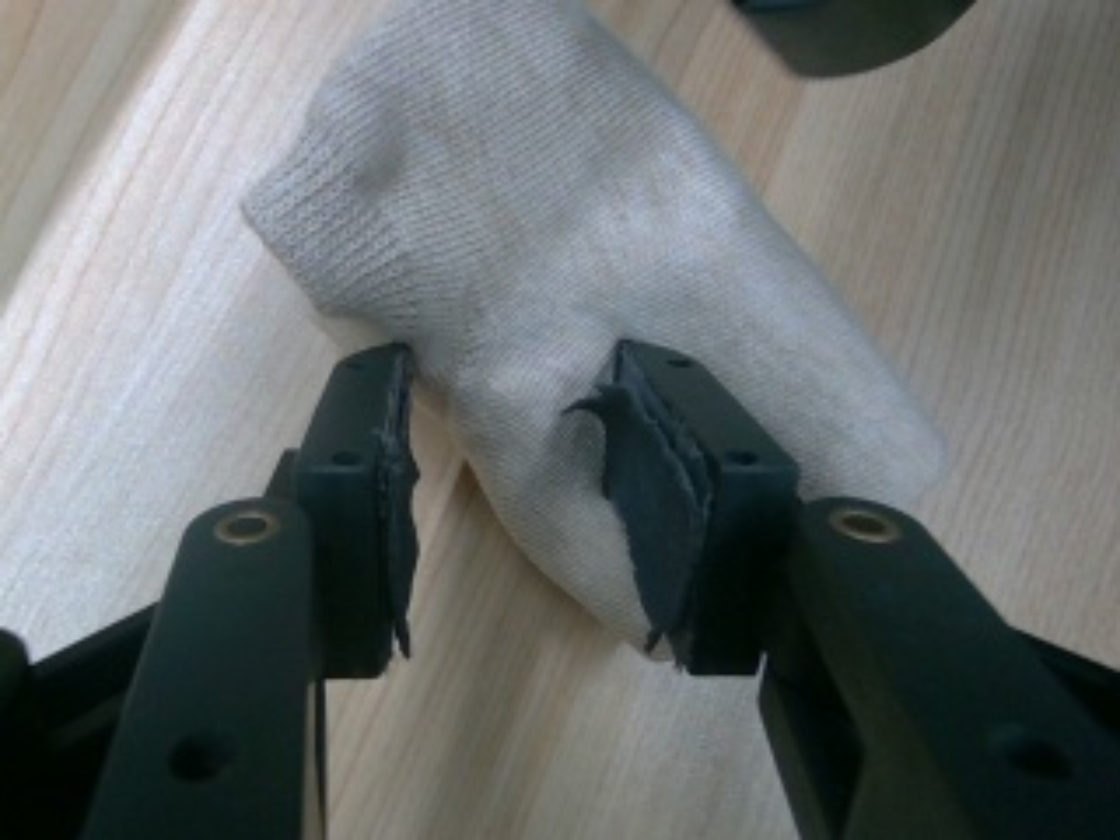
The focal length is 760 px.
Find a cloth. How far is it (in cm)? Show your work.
Position in the image: (505, 211)
Edge pixels: (450, 425), (742, 179)
Size in pixels = √((742 - 450)² + (425 - 179)²) = 382 px
Physical size ≈ 4.9 cm
Depth = focal length × physical size / size in pixels = 760 × 4.9 / 382 = 9.7 cm
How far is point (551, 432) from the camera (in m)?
0.099
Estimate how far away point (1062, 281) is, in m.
0.136
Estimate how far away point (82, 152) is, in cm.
13.9
